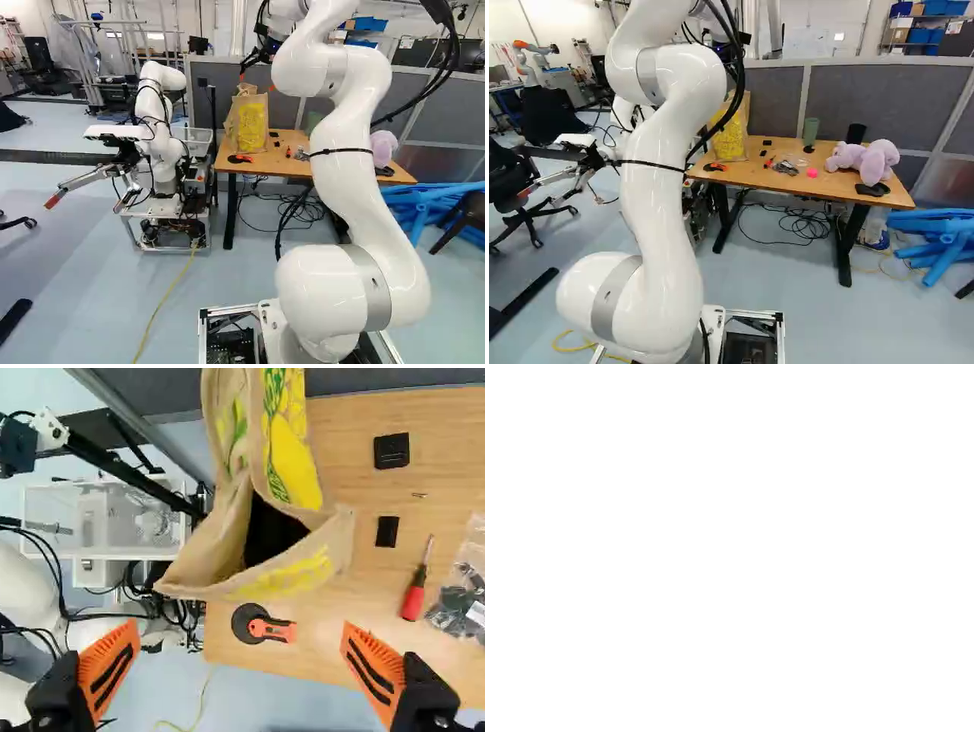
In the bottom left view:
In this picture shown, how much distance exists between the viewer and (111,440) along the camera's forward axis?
1.629 m

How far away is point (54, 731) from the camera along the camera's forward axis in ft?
0.300

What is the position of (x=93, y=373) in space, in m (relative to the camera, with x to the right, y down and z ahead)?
(-0.342, -0.402, 0.601)

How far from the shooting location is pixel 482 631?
1.470 feet

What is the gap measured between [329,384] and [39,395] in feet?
7.024

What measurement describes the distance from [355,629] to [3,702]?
22.02 inches

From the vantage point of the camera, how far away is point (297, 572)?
1.017ft

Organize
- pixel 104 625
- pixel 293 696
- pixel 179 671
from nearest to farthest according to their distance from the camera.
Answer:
pixel 104 625
pixel 293 696
pixel 179 671

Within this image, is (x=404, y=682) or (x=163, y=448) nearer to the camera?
(x=404, y=682)

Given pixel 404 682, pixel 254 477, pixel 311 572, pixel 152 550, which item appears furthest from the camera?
pixel 152 550

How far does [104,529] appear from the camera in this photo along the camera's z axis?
0.819 meters

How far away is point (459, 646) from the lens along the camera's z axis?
465mm

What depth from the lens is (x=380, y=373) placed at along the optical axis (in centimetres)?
55.6

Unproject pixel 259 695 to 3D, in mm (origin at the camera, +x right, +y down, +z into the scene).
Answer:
(85, 732, 1194)

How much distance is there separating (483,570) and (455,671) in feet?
0.651

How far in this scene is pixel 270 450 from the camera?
1.234 feet

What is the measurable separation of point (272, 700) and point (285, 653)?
0.813 meters

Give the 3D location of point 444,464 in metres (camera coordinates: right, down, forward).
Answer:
(0.396, -0.165, 0.510)

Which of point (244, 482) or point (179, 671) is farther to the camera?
point (179, 671)

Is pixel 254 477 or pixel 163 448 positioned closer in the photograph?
pixel 254 477

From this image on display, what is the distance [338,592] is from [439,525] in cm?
23.0

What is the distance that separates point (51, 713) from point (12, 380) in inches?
110.11

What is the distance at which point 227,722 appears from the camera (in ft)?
3.998
